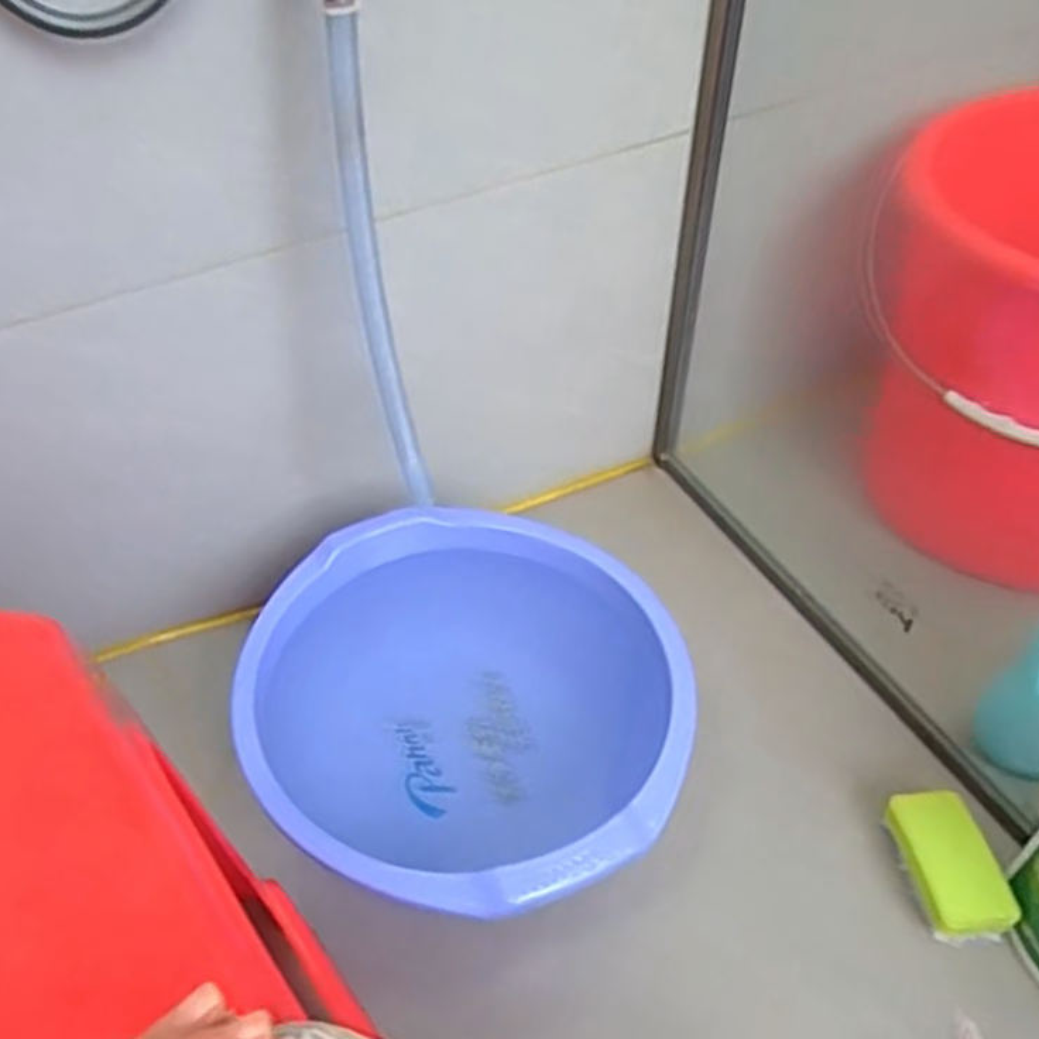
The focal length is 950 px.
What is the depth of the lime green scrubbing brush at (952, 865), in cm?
73.2
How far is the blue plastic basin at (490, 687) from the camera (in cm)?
76.9
